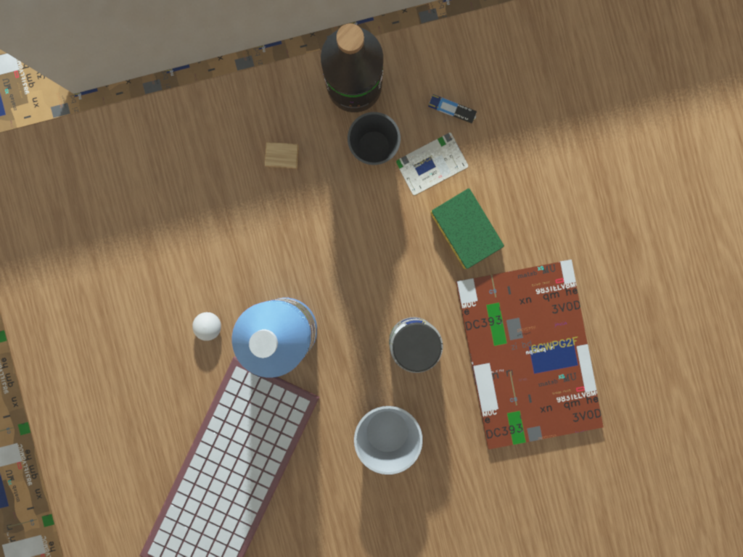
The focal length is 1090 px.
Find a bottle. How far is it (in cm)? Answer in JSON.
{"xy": [273, 336], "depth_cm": 118.4}
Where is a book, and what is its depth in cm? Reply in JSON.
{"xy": [530, 354], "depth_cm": 148.2}
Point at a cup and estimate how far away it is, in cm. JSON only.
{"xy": [374, 138], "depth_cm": 149.0}
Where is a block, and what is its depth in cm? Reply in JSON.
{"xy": [281, 155], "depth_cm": 147.7}
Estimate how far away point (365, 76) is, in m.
1.290
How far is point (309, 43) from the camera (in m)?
2.315
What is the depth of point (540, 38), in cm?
149.4
